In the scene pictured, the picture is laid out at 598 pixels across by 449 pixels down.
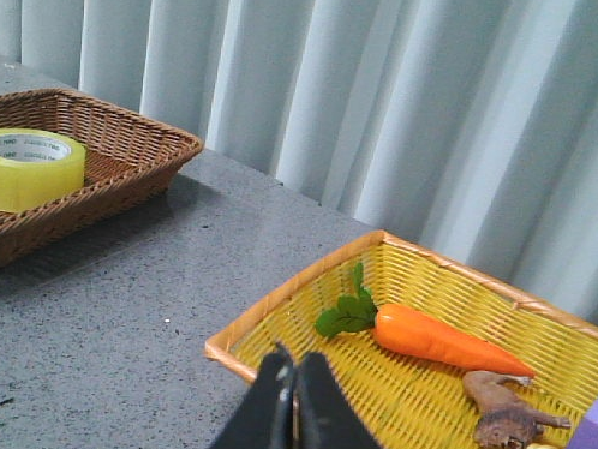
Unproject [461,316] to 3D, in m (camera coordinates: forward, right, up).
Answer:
(0.557, 0.154, -0.087)

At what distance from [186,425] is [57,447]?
0.272ft

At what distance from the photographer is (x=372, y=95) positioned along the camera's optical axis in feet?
2.564

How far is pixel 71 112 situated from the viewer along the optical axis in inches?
30.21

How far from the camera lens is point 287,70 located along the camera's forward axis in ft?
2.731

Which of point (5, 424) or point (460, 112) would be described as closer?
point (5, 424)

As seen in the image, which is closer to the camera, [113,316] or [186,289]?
[113,316]

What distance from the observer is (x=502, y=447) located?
41.2cm

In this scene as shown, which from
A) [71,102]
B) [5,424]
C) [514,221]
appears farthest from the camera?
[71,102]

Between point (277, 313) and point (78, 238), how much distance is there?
0.812 feet

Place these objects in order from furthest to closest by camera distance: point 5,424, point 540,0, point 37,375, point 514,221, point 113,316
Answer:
point 514,221
point 540,0
point 113,316
point 37,375
point 5,424

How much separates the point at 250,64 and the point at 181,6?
0.141 meters

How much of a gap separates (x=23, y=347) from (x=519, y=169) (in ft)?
1.771

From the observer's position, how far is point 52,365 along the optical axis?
429 mm

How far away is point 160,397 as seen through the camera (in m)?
0.424

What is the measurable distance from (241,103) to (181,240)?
29.7cm

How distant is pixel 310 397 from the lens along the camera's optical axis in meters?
0.091

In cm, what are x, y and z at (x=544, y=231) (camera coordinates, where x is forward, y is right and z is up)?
(72.0, 29.9, -0.8)

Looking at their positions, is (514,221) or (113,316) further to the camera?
(514,221)

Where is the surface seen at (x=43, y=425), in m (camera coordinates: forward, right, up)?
(0.381, -0.165, -0.130)

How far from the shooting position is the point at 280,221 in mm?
718

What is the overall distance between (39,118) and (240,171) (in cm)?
26.5

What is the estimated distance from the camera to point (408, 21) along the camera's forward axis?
0.708 metres
